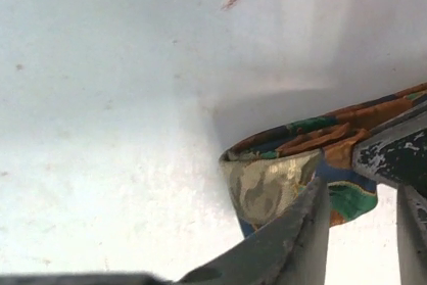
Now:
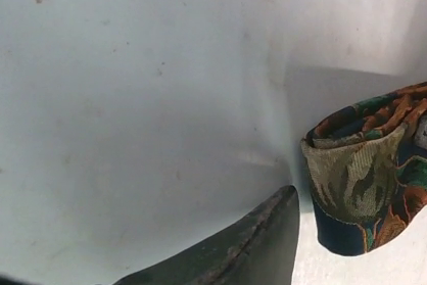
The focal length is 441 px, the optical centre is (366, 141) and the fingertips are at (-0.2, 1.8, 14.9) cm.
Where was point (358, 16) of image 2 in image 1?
[281, 51]
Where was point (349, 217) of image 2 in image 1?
[248, 217]
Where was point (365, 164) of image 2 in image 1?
[254, 178]
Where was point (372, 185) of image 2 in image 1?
[261, 196]
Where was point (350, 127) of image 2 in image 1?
[272, 144]
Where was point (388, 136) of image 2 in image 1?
[285, 158]
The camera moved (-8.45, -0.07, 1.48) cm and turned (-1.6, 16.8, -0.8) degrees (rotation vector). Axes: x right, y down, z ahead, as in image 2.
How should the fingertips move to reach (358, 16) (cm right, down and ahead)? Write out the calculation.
Same point in image 1: (281, 51)
Lens distortion: small
Corrected for the turn = (281, 51) rotated by (1.6, -16.8, 0.8) degrees = (135, 25)
Shift in x = 135 - 358 = -223 px
Pixels from centre = 135 - 366 = -231 px
Depth = (focal length * move right - pixels from centre * move ahead) / shift = (441 * (-8.45) - (-231) * 1.48) / (-223) = (-3726.45 - (-341.88)) / (-223) = -3384.57 / (-223) = 15.2 cm
Right of the camera = (x - centre x) * depth / focal length = (358 - 366) * 15.2 / 441 = -0.3 cm
Down from the camera = (y - centre y) * depth / focal length = (16 - 141) * 15.2 / 441 = -4.3 cm
Offset = (right, down, depth) - fingertips = (-0.3, -4.3, 15.2) - (-0.2, 1.8, 14.9) = (-0.1, -6.1, 0.3) cm
Between the fingers? no
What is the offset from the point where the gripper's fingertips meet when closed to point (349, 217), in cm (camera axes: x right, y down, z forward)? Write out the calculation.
Same point in image 1: (248, 217)
Lens distortion: small
Corrected for the turn = (248, 217) rotated by (1.6, -16.8, 0.8) degrees = (93, 211)
Shift in x = 93 - 349 = -256 px
Pixels from centre = 93 - 366 = -273 px
Depth = (focal length * move right - pixels from centre * move ahead) / shift = (441 * (-8.45) - (-273) * 1.48) / (-256) = (-3726.45 - (-404.04)) / (-256) = -3322.41 / (-256) = 13.0 cm
Right of the camera = (x - centre x) * depth / focal length = (349 - 366) * 13.0 / 441 = -0.5 cm
Down from the camera = (y - centre y) * depth / focal length = (217 - 141) * 13.0 / 441 = 2.2 cm
Offset = (right, down, depth) - fingertips = (-0.5, 2.2, 13.0) - (-0.2, 1.8, 14.9) = (-0.3, 0.4, -1.9) cm
Between the fingers? maybe
